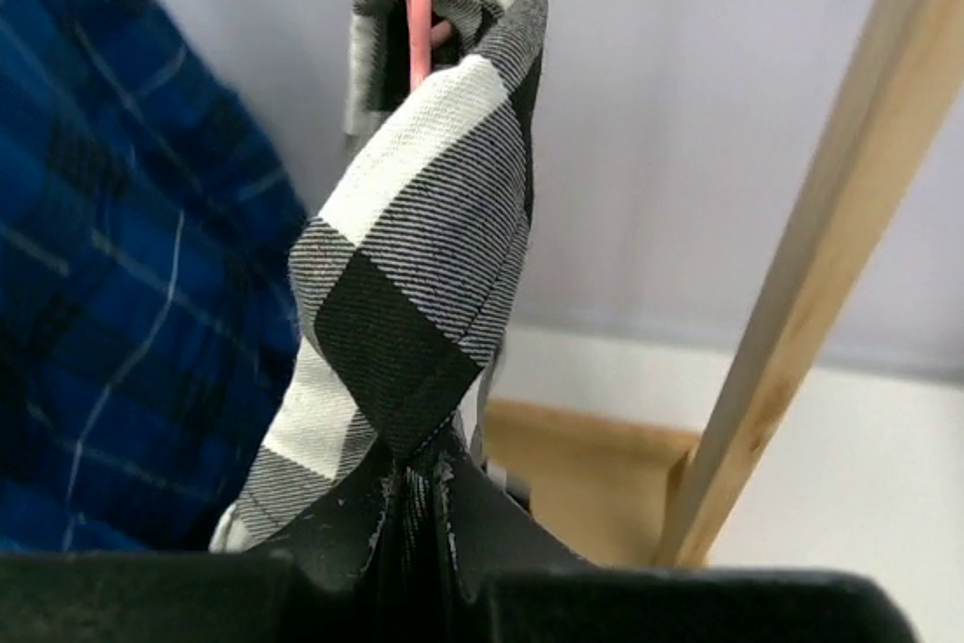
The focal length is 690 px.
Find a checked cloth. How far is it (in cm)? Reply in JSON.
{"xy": [407, 261], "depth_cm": 10.8}
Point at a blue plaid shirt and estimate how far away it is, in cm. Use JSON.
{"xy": [93, 217], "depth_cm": 36.2}
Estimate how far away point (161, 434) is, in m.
0.432
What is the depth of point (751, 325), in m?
0.310
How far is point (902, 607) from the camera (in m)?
0.505
